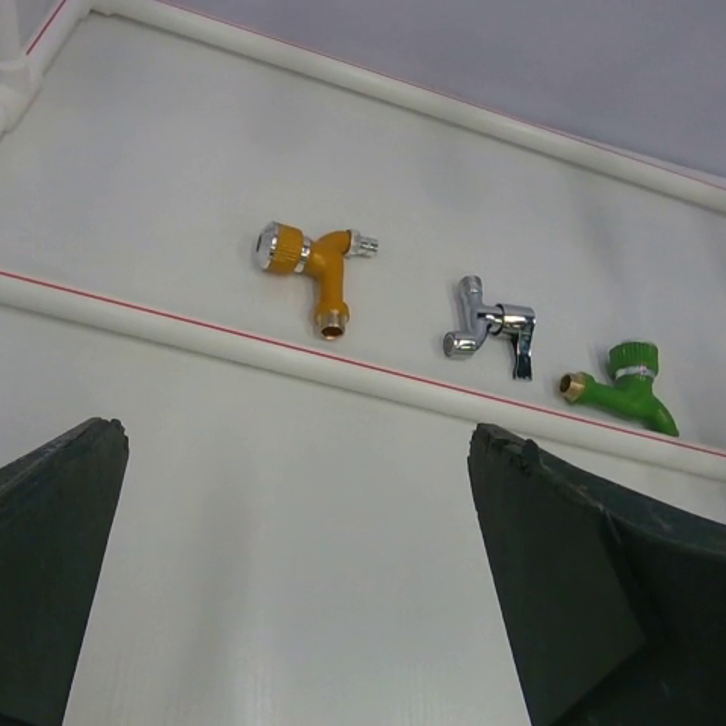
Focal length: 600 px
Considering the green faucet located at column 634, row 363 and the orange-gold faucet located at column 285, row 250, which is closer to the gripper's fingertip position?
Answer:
orange-gold faucet
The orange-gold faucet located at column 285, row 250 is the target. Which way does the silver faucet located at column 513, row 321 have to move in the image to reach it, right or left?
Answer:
left
